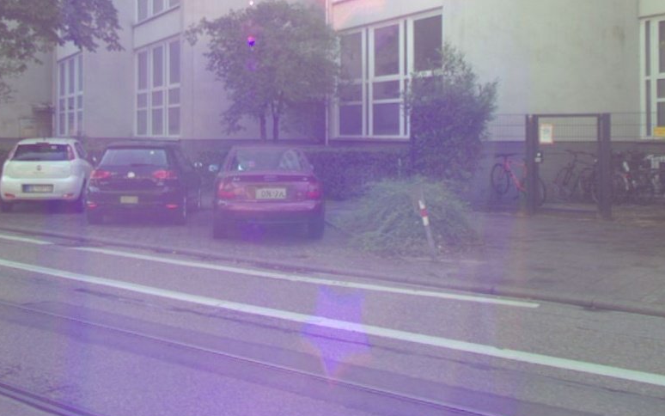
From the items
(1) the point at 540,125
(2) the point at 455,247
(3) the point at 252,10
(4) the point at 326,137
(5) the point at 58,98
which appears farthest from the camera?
(5) the point at 58,98

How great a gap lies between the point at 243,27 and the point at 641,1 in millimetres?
9665

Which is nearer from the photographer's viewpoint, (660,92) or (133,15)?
(660,92)

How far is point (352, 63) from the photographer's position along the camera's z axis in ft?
78.3

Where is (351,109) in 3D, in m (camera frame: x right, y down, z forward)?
(0.55, -2.91, 25.96)

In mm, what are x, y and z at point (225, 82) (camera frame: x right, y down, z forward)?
(-3055, -3438, 23958)

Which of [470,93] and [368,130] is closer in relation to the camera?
[470,93]

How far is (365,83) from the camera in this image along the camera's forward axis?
22.4 m

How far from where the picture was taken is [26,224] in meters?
14.5

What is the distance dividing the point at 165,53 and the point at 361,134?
30.8 feet

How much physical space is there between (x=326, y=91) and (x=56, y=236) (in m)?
9.34

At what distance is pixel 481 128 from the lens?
1722cm

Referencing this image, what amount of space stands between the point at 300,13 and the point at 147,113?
7.93 m

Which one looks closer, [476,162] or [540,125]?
[540,125]

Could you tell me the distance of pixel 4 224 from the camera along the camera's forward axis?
568 inches

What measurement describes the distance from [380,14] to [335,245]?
34.5ft

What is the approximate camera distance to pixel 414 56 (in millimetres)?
20450

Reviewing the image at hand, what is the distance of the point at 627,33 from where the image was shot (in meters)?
21.3

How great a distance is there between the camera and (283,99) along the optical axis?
66.8ft

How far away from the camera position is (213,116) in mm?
23909

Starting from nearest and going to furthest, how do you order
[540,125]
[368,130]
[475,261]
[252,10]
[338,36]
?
1. [475,261]
2. [540,125]
3. [252,10]
4. [338,36]
5. [368,130]

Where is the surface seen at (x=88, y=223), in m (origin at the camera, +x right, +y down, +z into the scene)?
(-4.34, 0.28, 14.97)

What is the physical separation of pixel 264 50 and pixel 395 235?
10322 millimetres
